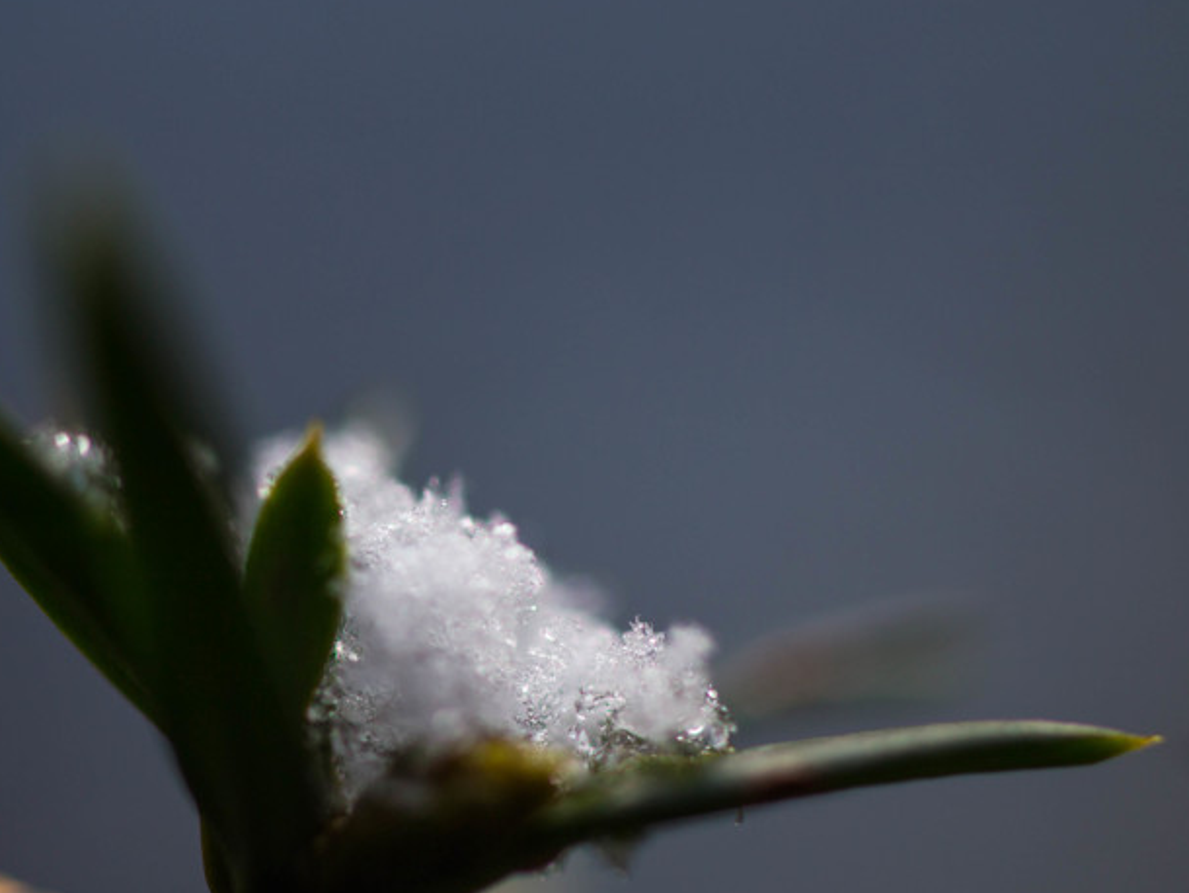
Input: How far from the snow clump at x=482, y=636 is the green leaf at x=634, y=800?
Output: They're about 7 mm apart.
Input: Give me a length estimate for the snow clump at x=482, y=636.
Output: Maybe 12 mm.
